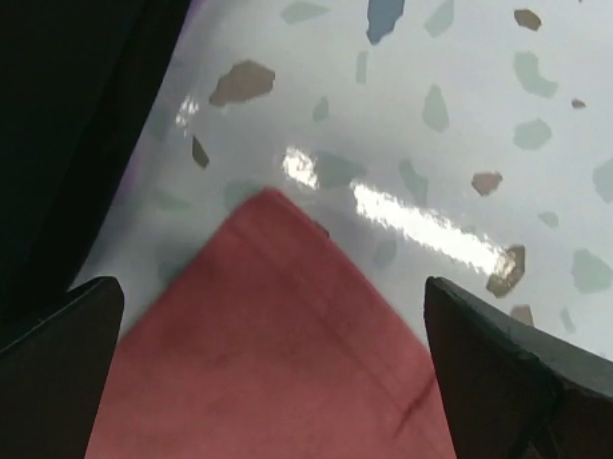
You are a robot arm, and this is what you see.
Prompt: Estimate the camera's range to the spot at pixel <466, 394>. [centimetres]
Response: 11.5cm from the camera.

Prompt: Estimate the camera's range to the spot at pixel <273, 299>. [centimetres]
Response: 18.3cm from the camera.

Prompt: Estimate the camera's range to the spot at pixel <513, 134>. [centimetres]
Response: 18.3cm from the camera.

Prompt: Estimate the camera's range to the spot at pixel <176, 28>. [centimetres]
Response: 13.3cm from the camera.

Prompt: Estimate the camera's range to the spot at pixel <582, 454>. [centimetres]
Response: 7.0cm from the camera.

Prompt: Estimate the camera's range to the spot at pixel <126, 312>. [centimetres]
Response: 17.9cm from the camera.

